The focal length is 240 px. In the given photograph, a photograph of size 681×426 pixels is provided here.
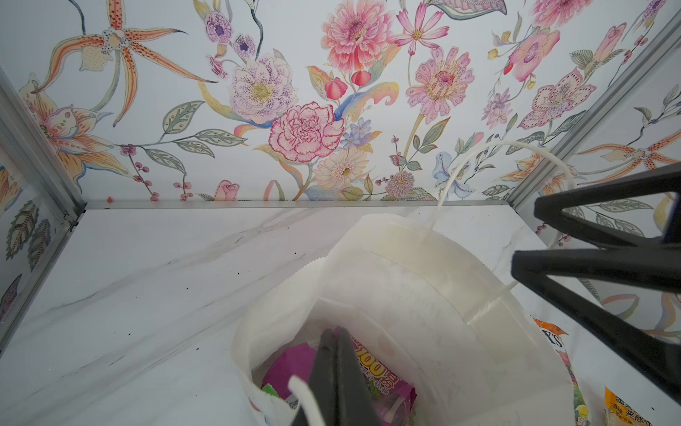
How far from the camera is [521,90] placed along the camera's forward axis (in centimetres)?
57.1

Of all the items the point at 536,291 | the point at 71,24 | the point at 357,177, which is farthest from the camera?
the point at 357,177

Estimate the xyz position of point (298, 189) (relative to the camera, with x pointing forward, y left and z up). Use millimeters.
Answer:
(587, 102, 54)

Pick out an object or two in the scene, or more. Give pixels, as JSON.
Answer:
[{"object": "cord handle", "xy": [302, 392]}]

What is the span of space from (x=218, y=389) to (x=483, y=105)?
725 millimetres

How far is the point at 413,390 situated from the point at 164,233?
1.547ft

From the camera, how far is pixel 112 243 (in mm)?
413

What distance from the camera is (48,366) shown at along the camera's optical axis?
298 millimetres

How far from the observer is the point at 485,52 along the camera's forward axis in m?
0.486

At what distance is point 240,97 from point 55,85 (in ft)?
0.827

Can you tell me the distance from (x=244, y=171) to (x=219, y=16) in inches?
10.07

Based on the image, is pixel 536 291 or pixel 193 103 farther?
pixel 193 103

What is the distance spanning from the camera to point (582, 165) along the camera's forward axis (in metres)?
0.689

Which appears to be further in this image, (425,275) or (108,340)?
(108,340)

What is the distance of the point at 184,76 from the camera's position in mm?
375

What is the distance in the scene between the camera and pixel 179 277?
15.88 inches

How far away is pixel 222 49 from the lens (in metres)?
0.366

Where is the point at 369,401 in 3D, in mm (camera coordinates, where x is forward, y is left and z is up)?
(64, -7, -46)
